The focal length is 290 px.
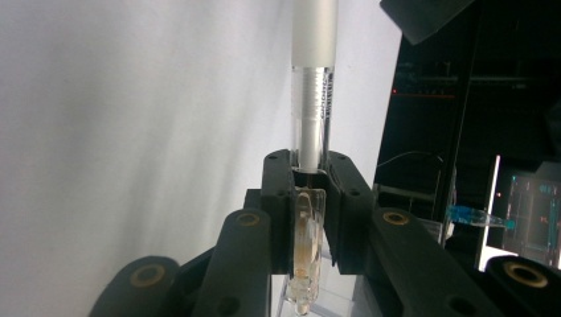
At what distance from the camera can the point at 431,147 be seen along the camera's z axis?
1.755 m

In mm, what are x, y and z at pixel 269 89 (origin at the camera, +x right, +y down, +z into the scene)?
(-7, -43, 180)

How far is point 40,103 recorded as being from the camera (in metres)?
0.083

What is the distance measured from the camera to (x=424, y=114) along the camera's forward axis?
1.814 metres

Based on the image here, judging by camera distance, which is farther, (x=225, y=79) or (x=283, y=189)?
(x=225, y=79)

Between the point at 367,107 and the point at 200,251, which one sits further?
the point at 367,107

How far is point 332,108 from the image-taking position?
0.275 metres

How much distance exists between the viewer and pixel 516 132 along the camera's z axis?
5.711 feet

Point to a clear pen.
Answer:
(314, 99)

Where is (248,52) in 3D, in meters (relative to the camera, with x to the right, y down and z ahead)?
(-0.018, -0.059, 0.159)

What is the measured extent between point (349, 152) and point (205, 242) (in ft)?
0.752

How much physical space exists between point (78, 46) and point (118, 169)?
0.042 m

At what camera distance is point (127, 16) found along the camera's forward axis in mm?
100

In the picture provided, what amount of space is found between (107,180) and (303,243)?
0.073 meters

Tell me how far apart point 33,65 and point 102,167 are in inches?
1.41

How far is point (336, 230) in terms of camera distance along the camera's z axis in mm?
78

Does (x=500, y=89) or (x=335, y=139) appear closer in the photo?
(x=335, y=139)

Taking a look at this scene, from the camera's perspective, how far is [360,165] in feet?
1.269
